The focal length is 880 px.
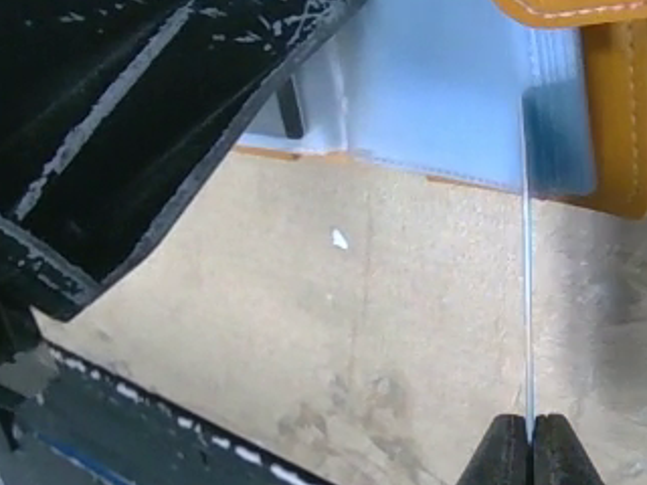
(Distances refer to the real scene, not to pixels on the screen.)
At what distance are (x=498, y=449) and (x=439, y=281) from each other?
10.1 centimetres

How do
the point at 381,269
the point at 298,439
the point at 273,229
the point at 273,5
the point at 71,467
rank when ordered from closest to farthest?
the point at 273,5
the point at 381,269
the point at 273,229
the point at 298,439
the point at 71,467

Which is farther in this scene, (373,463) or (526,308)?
(373,463)

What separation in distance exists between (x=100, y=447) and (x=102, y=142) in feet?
0.917

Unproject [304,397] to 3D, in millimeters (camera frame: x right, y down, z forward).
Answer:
(-5, 49, 283)

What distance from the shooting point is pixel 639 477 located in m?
0.193

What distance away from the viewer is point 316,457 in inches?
11.66

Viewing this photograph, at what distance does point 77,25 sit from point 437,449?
0.145m

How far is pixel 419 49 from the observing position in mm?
179

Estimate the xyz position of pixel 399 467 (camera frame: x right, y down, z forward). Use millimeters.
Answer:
(23, 68, 263)

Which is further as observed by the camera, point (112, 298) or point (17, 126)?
point (112, 298)

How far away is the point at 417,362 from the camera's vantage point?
235 mm

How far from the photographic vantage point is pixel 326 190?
0.233 metres

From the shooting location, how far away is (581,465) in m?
0.109

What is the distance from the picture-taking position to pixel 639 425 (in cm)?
18.6

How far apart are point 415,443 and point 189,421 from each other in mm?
121

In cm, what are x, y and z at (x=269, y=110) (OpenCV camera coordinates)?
(-1.1, -2.9, 21.2)

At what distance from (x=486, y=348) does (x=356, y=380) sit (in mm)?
57

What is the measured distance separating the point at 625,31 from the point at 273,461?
216 millimetres

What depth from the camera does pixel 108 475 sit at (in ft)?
1.381

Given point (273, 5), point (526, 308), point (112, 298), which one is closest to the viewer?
point (273, 5)

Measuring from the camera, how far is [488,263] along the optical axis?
0.660 ft

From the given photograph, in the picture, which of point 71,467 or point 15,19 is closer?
point 15,19
